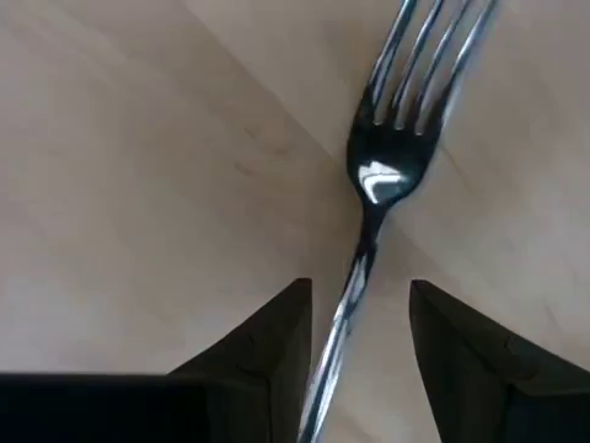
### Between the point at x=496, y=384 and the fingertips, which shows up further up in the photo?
the fingertips

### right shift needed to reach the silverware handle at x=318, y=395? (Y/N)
N

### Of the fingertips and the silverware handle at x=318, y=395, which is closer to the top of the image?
the fingertips

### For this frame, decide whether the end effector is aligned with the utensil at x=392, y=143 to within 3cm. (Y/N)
N

